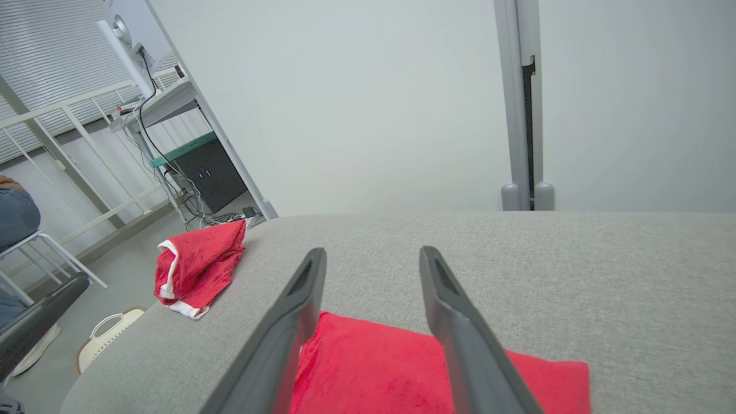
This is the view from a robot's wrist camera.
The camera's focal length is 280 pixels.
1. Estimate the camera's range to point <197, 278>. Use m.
0.43 m
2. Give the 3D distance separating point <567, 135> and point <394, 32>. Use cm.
42 cm
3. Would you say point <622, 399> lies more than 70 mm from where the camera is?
Yep
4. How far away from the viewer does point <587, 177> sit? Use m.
0.58 m
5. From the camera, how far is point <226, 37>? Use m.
0.81 m
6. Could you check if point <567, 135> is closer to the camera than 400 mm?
Nope
